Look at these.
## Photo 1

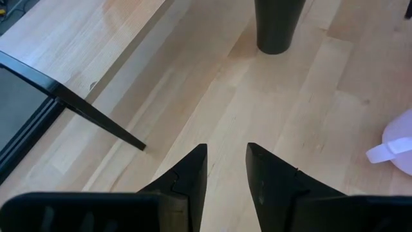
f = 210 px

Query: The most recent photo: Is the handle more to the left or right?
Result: Right.
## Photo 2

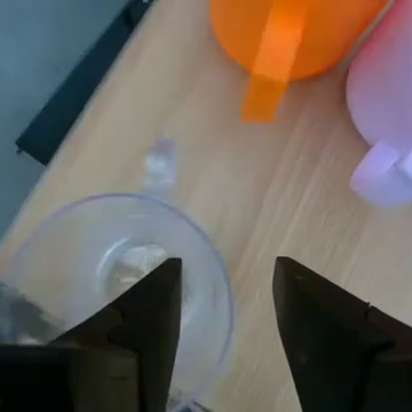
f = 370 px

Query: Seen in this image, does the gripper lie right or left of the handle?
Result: Left.
